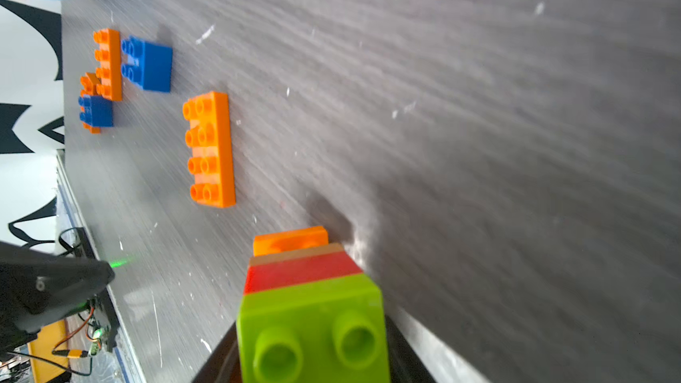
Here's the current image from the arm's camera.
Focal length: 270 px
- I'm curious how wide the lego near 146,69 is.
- About 0.032 metres.
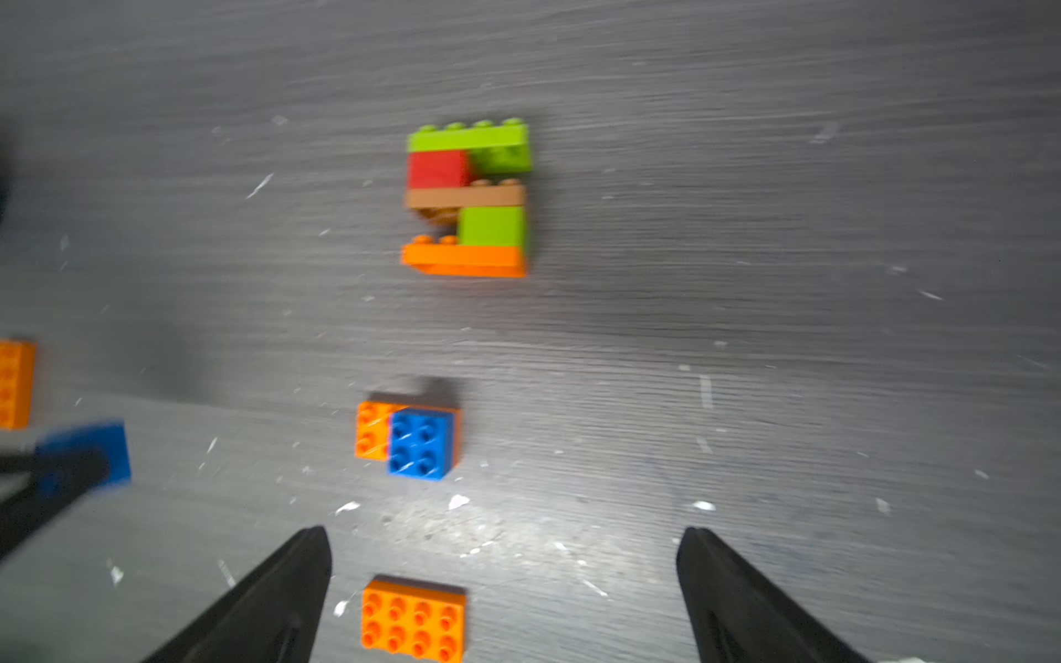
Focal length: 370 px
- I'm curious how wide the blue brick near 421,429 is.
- About 0.034 metres.
